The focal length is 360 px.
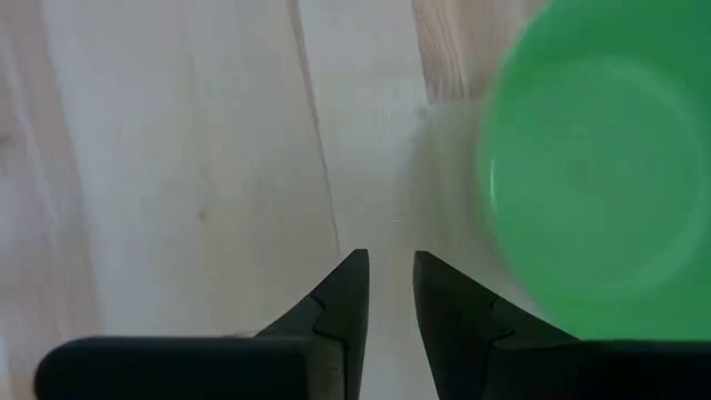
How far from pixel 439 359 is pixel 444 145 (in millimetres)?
83

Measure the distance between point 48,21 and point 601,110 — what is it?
0.21 meters

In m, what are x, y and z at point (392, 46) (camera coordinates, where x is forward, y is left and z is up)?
(0.139, -0.013, 0.061)

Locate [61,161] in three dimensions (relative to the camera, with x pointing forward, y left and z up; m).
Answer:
(0.136, 0.113, 0.016)

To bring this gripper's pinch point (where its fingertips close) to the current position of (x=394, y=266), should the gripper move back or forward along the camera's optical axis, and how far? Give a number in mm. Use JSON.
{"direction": "forward", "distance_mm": 31}

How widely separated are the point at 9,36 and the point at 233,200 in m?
0.10

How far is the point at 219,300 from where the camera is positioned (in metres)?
0.14

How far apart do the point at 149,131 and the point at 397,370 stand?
13.3 centimetres

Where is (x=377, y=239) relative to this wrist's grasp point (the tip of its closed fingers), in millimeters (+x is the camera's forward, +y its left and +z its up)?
(31, 3, 5)

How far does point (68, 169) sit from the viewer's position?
137 millimetres

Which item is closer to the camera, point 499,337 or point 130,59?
point 499,337

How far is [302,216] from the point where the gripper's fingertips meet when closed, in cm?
4.6

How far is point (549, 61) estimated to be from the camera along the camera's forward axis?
0.14 metres

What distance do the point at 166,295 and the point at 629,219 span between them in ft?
0.60

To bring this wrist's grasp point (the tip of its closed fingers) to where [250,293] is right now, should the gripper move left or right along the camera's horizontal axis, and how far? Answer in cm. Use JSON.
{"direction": "left", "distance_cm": 5.2}

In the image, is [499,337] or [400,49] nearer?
[499,337]

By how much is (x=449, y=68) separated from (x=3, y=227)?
0.18 m

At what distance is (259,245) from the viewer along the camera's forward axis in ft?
0.46

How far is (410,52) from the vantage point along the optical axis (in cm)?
13.9

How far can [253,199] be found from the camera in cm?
13.8

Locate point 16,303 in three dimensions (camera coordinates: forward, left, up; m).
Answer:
(0.137, 0.131, -0.039)

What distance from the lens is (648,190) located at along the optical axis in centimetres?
14.1

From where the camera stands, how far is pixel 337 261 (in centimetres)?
14.0

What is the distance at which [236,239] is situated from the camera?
0.455 ft
